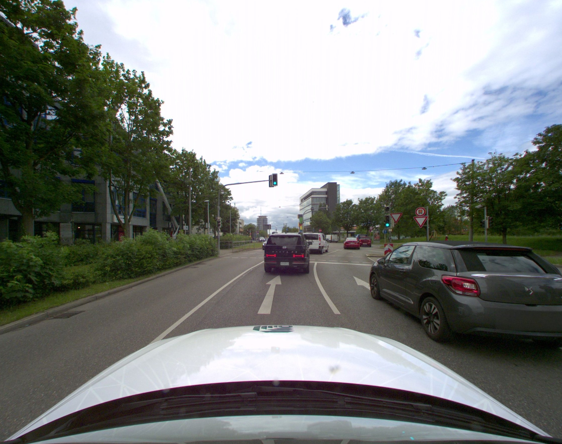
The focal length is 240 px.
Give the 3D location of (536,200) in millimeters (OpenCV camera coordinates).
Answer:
(24550, -2007, 24807)

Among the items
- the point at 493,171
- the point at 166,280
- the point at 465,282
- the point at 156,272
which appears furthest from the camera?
the point at 493,171

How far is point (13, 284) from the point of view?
4.76m

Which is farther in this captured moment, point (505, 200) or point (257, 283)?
point (505, 200)

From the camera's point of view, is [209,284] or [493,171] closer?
[209,284]

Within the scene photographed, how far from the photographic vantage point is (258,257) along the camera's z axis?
57.7ft

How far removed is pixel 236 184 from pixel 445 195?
30.8m

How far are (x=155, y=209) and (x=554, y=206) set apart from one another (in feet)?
156

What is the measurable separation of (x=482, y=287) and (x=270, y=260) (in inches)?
271

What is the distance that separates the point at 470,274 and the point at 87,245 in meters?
17.8

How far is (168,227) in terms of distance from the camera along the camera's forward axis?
116ft

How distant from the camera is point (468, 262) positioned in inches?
132

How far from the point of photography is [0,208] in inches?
516

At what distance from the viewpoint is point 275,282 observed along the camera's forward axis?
7935 millimetres

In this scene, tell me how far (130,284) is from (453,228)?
9225cm

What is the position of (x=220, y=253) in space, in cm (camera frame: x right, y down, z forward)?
(-523, 265, 2008)

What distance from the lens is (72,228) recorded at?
18.6 m

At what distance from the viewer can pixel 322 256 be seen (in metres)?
19.1

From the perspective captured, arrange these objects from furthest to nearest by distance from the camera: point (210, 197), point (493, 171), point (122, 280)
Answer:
point (210, 197) → point (493, 171) → point (122, 280)

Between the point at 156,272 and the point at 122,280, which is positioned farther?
the point at 156,272

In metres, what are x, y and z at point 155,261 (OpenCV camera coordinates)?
(-5.49, 1.70, 10.22)

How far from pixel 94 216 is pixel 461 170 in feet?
129

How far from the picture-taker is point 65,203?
11.5 metres
